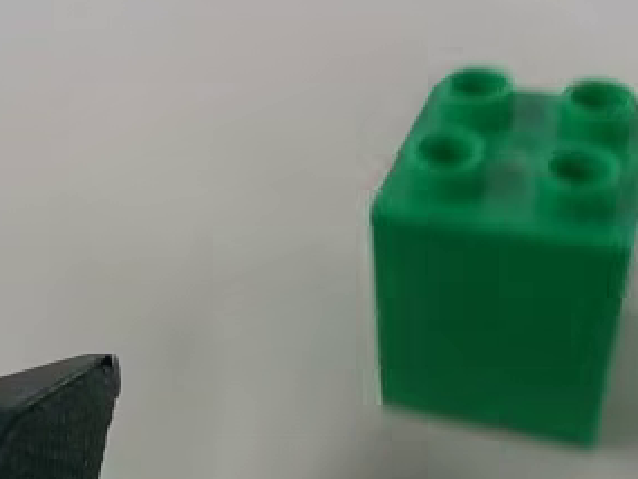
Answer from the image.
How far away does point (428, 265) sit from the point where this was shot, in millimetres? 117mm.
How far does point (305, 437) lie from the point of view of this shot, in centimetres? 13.2cm.
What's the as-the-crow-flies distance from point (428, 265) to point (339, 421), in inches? 1.2in.
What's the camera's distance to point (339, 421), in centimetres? 13.4cm.
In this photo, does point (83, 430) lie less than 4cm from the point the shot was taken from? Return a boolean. False
